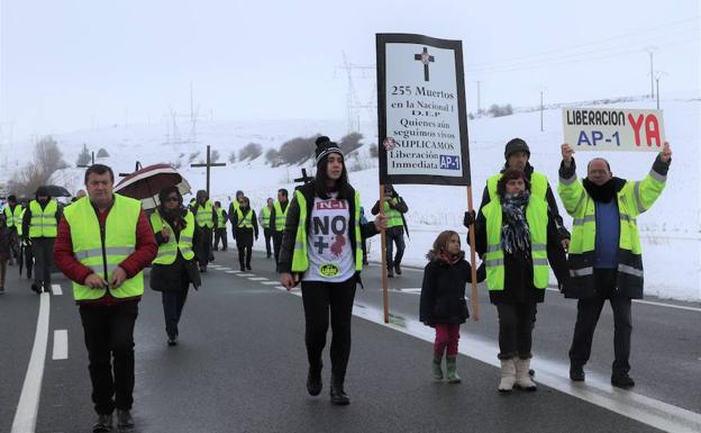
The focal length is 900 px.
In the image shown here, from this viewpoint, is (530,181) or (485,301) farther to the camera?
(485,301)

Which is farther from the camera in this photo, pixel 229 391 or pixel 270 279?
pixel 270 279

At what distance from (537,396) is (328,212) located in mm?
1985

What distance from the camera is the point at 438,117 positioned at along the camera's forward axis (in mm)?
10305

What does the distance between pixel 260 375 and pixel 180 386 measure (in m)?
0.69

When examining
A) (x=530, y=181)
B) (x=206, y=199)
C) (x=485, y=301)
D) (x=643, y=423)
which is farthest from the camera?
(x=206, y=199)

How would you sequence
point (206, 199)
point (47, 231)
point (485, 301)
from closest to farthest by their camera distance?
point (485, 301)
point (47, 231)
point (206, 199)

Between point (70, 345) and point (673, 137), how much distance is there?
7525cm

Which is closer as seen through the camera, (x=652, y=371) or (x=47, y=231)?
(x=652, y=371)

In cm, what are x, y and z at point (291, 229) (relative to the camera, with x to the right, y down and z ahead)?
(-41, 9, 630)

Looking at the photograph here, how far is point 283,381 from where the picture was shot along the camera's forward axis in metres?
7.18

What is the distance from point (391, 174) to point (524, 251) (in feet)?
12.0

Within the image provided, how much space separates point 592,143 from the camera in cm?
821

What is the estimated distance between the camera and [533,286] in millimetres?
6566

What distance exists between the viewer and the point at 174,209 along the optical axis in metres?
9.51

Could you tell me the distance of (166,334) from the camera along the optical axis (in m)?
10.0

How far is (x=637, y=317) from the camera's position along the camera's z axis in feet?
35.0

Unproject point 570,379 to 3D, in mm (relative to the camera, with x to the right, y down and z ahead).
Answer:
(1710, 1268, 7004)

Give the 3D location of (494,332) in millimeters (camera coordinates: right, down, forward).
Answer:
(1575, 1262, 9812)

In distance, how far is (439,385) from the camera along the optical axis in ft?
22.6

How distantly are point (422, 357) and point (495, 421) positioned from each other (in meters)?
2.48

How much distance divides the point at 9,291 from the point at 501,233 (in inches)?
476

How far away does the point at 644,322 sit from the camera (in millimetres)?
10297
